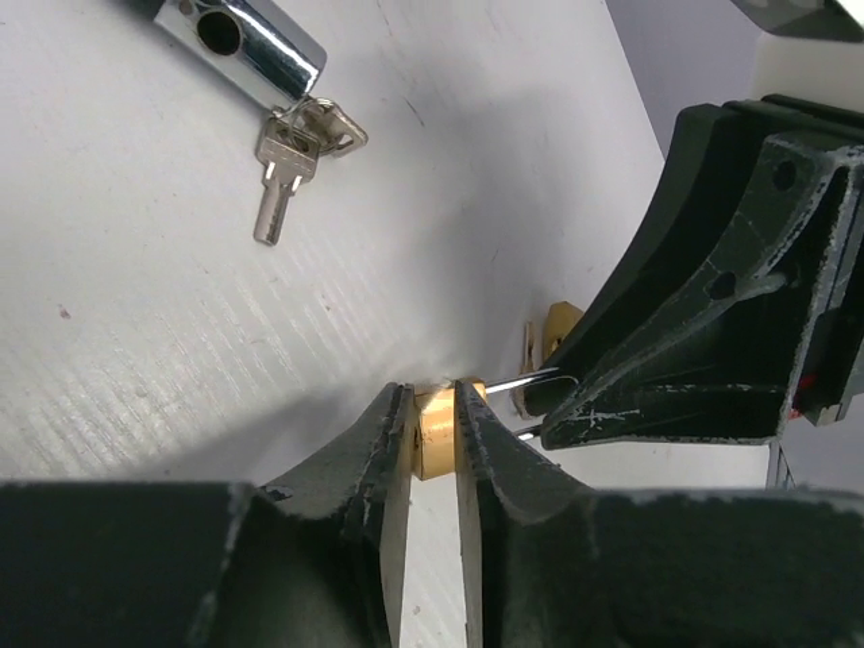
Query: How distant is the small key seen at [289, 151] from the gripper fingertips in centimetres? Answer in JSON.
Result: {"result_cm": 8.5}
